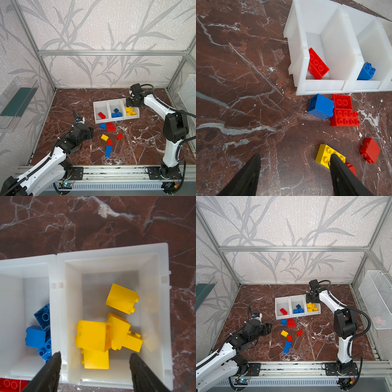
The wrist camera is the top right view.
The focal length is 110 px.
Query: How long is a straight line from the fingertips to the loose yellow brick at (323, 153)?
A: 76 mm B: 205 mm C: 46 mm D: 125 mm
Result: D
